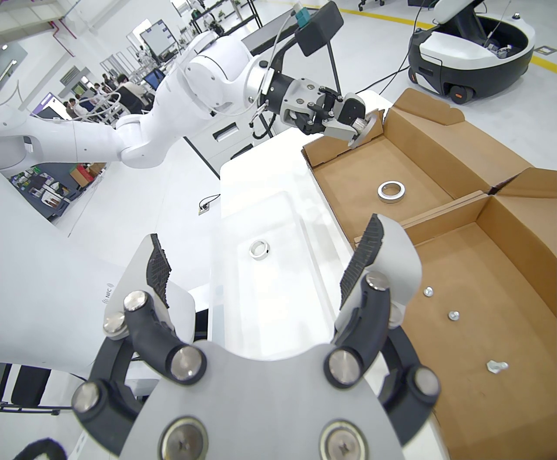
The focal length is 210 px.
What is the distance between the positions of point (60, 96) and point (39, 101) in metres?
0.46

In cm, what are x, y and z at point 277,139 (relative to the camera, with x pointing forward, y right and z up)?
(75.6, 3.5, 30.2)

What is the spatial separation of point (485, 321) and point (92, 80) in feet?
23.30

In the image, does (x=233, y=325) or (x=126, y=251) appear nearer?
(x=233, y=325)

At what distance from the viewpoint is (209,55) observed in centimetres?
30.9

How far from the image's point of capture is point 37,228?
1.049 ft

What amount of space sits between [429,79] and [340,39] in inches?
82.84

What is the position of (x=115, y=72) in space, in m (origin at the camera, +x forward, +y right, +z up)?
(4.573, -3.462, 3.434)

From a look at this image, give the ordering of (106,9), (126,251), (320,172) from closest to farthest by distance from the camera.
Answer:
(320,172) < (126,251) < (106,9)

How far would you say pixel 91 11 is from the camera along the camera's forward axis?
3970 millimetres

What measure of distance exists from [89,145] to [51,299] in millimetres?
271

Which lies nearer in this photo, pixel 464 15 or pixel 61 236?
pixel 61 236

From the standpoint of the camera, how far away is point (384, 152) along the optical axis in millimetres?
500

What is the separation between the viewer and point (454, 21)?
1208 mm

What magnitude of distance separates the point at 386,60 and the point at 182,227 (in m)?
2.65

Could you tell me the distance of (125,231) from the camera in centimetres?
239.5

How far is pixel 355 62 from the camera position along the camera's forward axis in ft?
7.42

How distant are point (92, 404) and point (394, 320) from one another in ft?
0.32

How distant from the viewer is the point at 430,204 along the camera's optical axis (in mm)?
382

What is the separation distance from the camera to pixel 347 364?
0.179 feet

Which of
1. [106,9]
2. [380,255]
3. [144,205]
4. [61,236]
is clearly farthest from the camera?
[106,9]

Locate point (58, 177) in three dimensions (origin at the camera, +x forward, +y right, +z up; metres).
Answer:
(3.414, -3.539, 0.753)

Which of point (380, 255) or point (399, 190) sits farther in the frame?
point (399, 190)
